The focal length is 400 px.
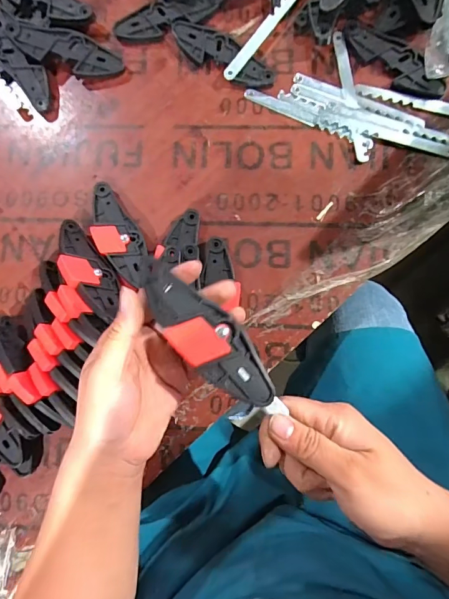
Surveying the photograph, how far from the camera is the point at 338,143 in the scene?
0.43 meters

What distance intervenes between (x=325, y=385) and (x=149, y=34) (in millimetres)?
451

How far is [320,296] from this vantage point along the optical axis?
0.42m

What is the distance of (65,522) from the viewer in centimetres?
27.8

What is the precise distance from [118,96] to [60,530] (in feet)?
1.42

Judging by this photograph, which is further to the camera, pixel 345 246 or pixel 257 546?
pixel 345 246

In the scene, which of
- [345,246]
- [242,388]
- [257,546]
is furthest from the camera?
[345,246]

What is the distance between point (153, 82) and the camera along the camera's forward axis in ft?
1.49

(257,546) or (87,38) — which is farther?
(87,38)

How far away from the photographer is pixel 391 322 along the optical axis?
450 mm

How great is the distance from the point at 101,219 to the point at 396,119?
0.34 meters

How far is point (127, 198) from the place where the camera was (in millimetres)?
447

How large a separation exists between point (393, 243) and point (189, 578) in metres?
0.39

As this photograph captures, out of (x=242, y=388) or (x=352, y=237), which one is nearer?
(x=242, y=388)

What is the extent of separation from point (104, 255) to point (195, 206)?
11.1 centimetres

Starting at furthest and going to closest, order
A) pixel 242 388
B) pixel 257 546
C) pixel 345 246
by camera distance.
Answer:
1. pixel 345 246
2. pixel 257 546
3. pixel 242 388

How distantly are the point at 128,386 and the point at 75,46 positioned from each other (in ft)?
1.29

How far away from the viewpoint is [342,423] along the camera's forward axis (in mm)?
256

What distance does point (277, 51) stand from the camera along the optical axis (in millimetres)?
449

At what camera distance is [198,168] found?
445mm

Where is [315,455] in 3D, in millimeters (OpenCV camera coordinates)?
(57, 98, 251)

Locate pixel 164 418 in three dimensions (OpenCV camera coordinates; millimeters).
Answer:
(-45, 90, 300)

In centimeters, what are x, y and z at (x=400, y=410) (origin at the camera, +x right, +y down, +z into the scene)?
(18.2, 11.4, 40.9)
